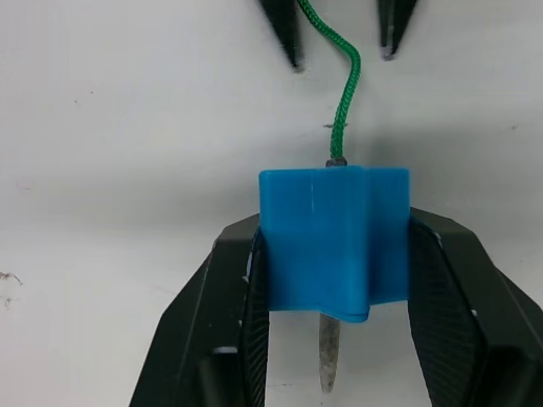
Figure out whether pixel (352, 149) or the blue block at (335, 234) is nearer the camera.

the blue block at (335, 234)

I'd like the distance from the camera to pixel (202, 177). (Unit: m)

0.111 metres

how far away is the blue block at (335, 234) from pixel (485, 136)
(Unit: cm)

5.5 centimetres

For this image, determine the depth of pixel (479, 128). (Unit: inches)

4.1 inches

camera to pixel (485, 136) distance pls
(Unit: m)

0.103 metres

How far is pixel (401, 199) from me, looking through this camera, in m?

0.083 metres

